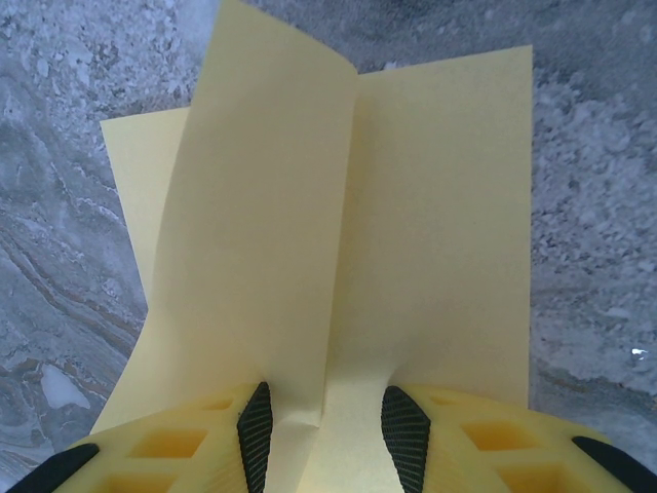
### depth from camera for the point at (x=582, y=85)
6.2cm

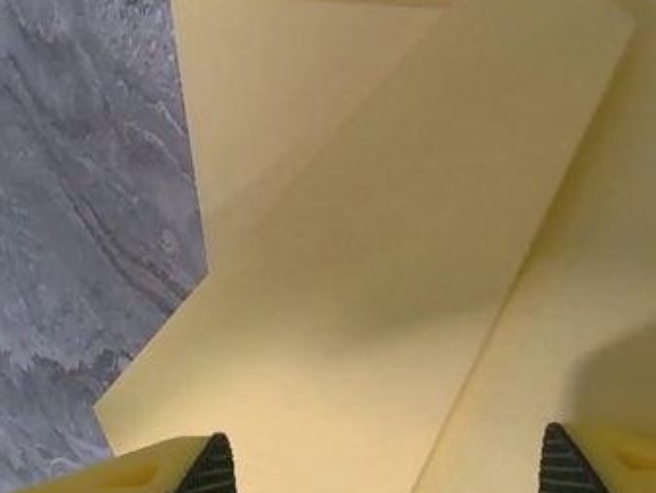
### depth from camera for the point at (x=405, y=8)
9.3cm

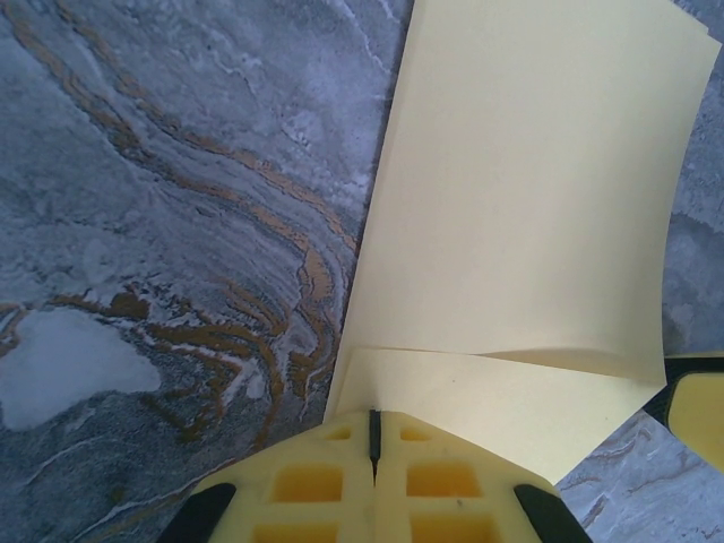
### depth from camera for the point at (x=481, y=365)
10.5cm

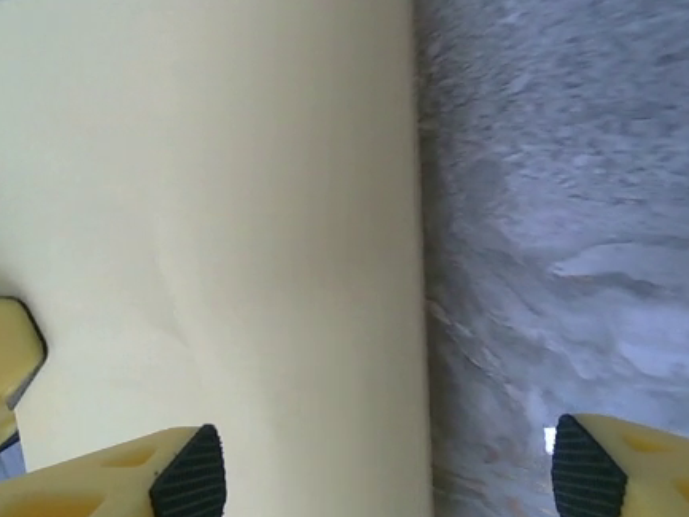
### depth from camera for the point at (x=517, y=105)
12.6cm

